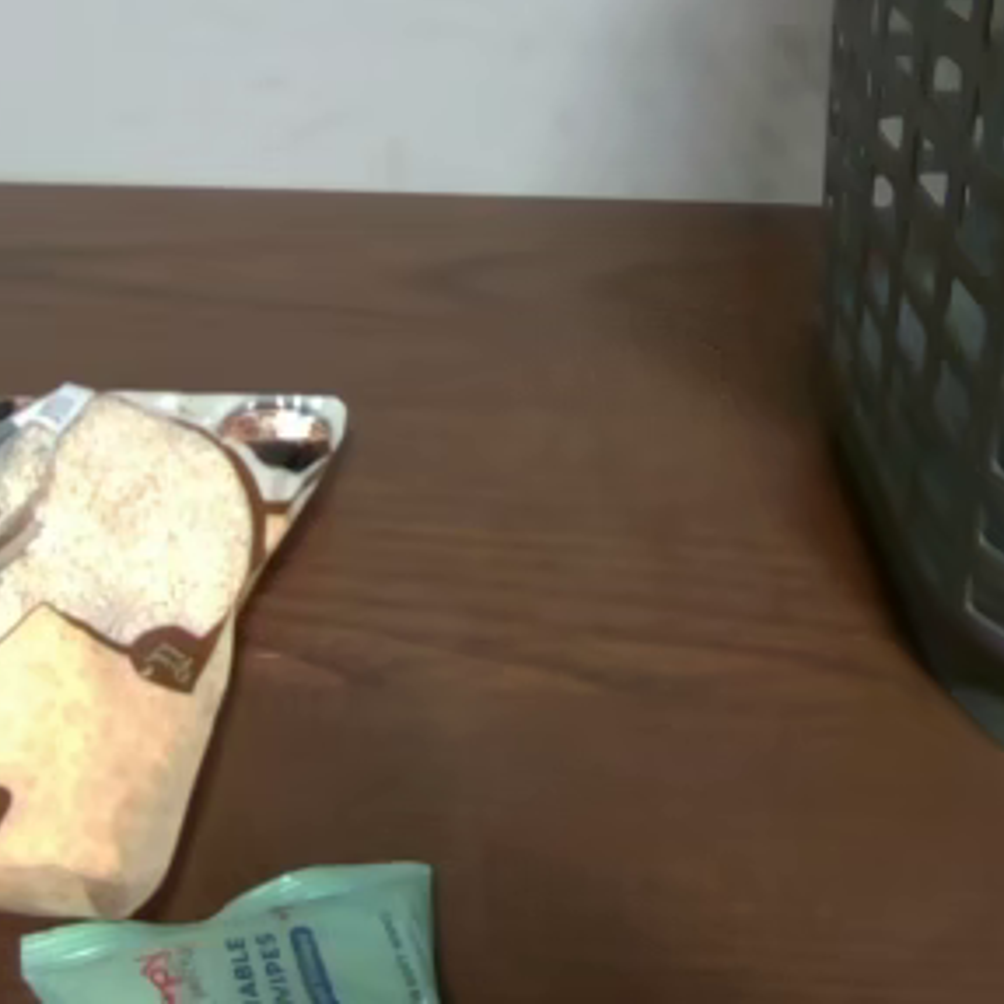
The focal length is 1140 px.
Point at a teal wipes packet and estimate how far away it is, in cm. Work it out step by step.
Pixel: (320, 939)
Opposite edges: (33, 934), (428, 934)
Span in pixels = 428 − 33 = 395 px
Actual span ≈ 8.1 cm
Distance from the camera = focal length × actual span ÷ span in pixels = 1140 × 8.1 ÷ 395 = 23.4 cm
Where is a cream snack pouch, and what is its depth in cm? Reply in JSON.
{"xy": [40, 620], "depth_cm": 30.9}
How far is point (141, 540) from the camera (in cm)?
33.9
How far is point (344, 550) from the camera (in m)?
0.372
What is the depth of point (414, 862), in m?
0.277
